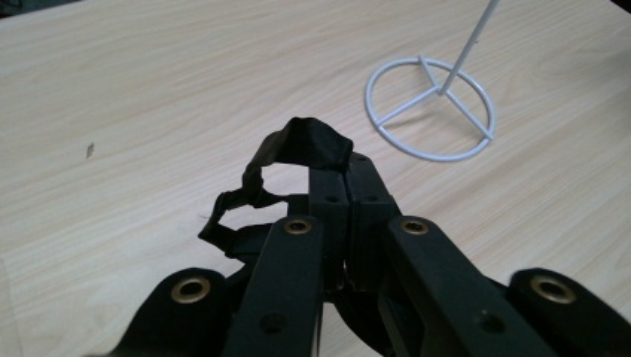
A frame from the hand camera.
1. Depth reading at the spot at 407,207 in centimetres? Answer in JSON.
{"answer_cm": 28.6}
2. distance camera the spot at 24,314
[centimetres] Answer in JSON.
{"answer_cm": 22.6}
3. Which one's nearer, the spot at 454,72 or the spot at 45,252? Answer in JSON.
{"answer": "spot at 45,252"}
